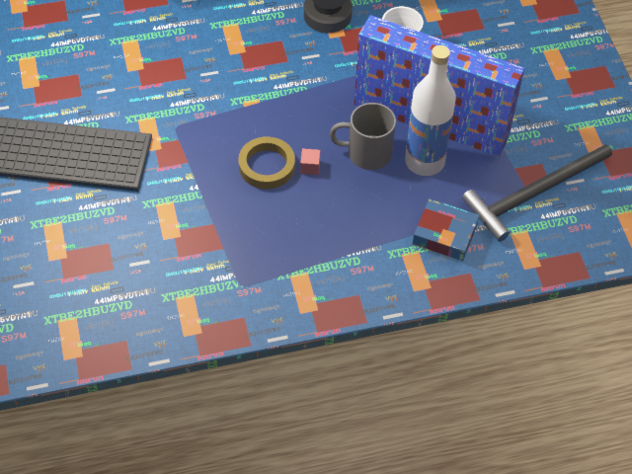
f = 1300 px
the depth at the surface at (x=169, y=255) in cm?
232
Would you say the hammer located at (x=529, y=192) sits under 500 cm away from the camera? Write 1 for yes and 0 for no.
1
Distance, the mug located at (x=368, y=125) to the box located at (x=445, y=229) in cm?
27
